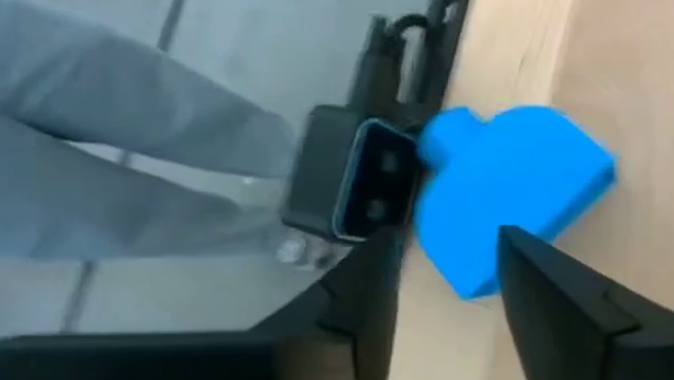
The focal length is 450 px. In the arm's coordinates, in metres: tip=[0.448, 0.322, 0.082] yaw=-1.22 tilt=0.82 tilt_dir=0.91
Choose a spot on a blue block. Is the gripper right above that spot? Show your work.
Blue block: pixel (513, 194)
Going straight down, the gripper lands at: (487, 256)
Error right in the image ≈ 0.009 m
Error up in the image ≈ 0.017 m
Image right, in the arm's axes = (cos(yaw), sin(yaw)) = (cos(-1.22), sin(-1.22)) = (0.344, -0.939)
Image up, in the arm's axes = (-sin(yaw), cos(yaw)) = (0.939, 0.344)
Move = error right * image right + error up * image up = 0.009 * (0.344, -0.939) + 0.017 * (0.939, 0.344) = (0.019, -0.003) m
Target = tip + move = (0.448, 0.322) + (0.019, -0.003) = (0.467, 0.319) m
Distance to move = sqrt(0.019^2 + (-0.003)^2) = 0.019 m
Lined up (within 0.02 m)? 0.019 < 0.02, so yes
